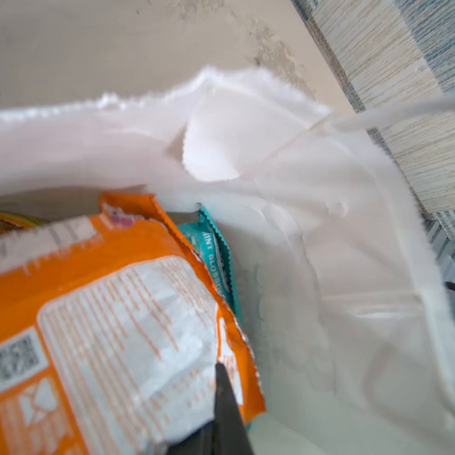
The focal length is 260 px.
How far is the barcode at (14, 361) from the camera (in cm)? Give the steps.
Real span ~ 1.1 cm
Endpoints: (5, 341), (24, 380)
Apparent span = sqrt((24 - 5)**2 + (380 - 341)**2) = 43 px
Depth = focal length * real span / apparent span = 260 * 1.1 / 43 = 6.7 cm
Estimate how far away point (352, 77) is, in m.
0.499
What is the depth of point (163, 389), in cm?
6.9
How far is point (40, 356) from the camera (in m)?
0.068
